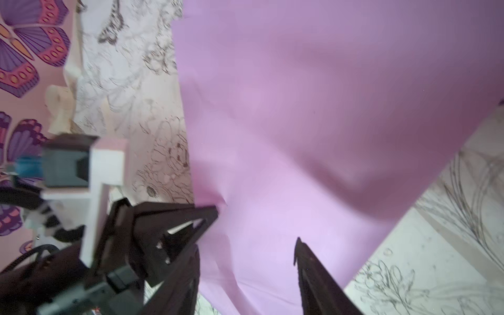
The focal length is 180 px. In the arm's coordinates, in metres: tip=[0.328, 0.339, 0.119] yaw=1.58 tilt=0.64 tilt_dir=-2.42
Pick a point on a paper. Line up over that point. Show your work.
Paper: at (314, 109)
Where the gripper would land: (289, 203)
Error right in the picture ~ 0.027 m
Error up in the picture ~ 0.091 m
Picture right, in the arm's axes = (cos(yaw), sin(yaw)) = (cos(1.58), sin(1.58)) = (-0.009, 1.000)
Picture up, in the arm's axes = (-sin(yaw), cos(yaw)) = (-1.000, -0.009)
Move = error right * picture right + error up * picture up = 0.027 * (-0.009, 1.000) + 0.091 * (-1.000, -0.009) = (-0.091, 0.026) m
Target = tip + move = (0.328, 0.339) + (-0.091, 0.026) = (0.237, 0.365) m
Length of the move = sqrt((-0.091)**2 + 0.026**2) = 0.095 m
Lined up before moving (within 0.02 m)? 0.095 >= 0.02, so no
